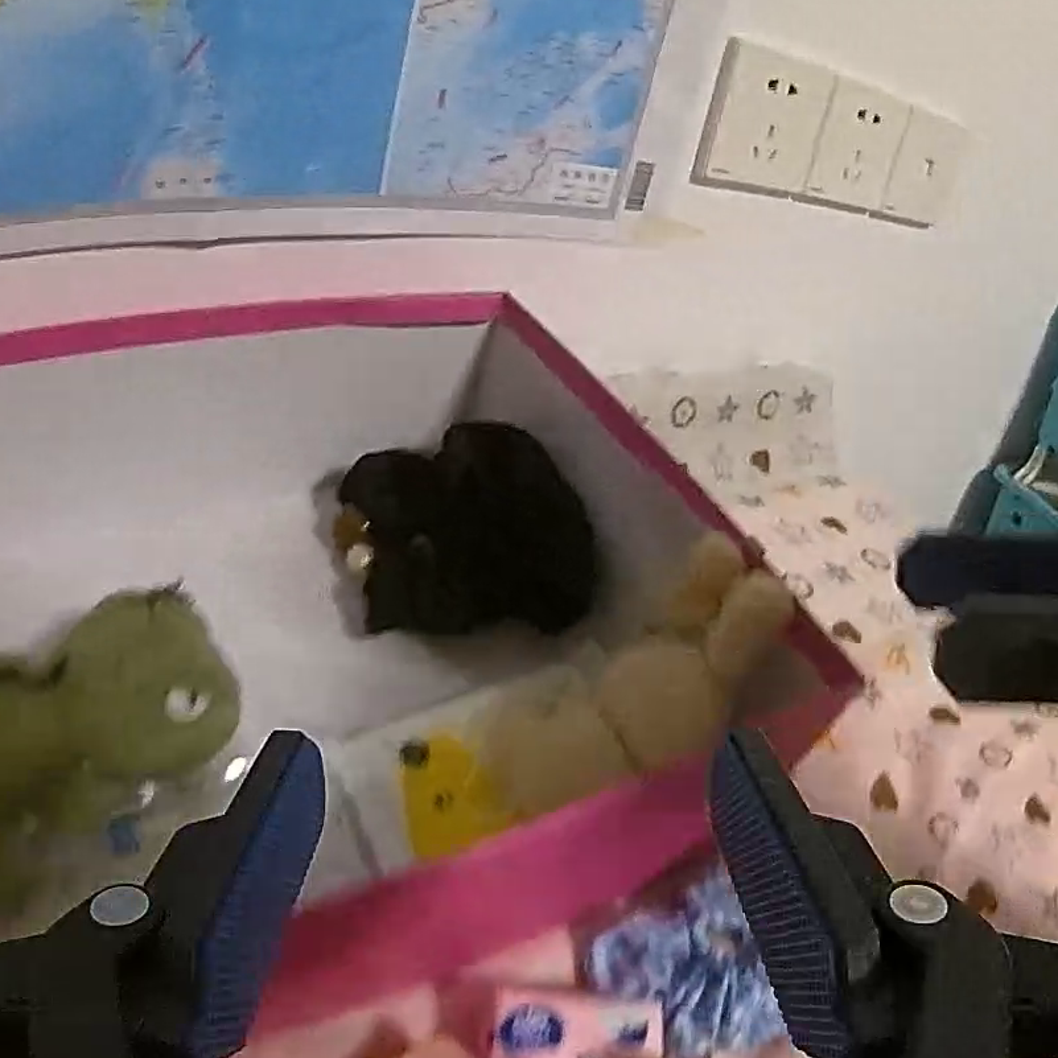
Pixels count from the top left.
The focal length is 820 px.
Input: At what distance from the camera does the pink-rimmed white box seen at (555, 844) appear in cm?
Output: Depth: 17.9 cm.
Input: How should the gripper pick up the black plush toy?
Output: Lower the open jaws around its soft body, close them gently, and lift it straight up clear of the box walls.
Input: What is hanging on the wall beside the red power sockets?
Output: The sockets are white rather than red, and a mostly blue map hangs beside them.
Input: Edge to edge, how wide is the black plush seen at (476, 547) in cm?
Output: About 9.7 cm, judging by the image.
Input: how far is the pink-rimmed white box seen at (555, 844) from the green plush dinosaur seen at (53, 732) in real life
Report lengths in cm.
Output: roughly 14.8 cm
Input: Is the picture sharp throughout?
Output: No, much of it is soft or blurry, including the toys in the box.
